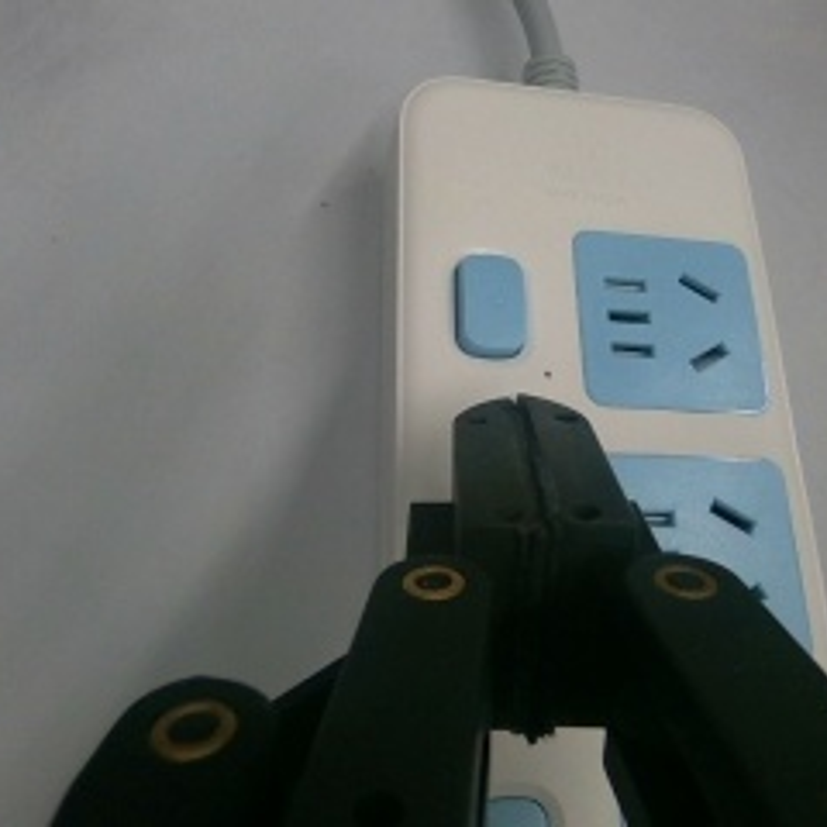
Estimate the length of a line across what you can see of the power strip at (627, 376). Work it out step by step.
Actual size: about 7.0 cm
Edge pixels: (386, 372), (782, 379)
Size in pixels = sqrt((782 - 386)^2 + (379 - 372)^2) = 396 px
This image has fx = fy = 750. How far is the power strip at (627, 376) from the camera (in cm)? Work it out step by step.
Distance from the camera = focal length * actual size / size in pixels = 750 * 7.0 / 396 = 13.3 cm
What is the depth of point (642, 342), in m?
0.129
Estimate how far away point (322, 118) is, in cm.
16.9
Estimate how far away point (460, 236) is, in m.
0.131
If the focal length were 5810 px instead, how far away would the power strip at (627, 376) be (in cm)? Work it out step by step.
Distance from the camera = focal length * actual size / size in pixels = 5810 * 7.0 / 396 = 102.7 cm
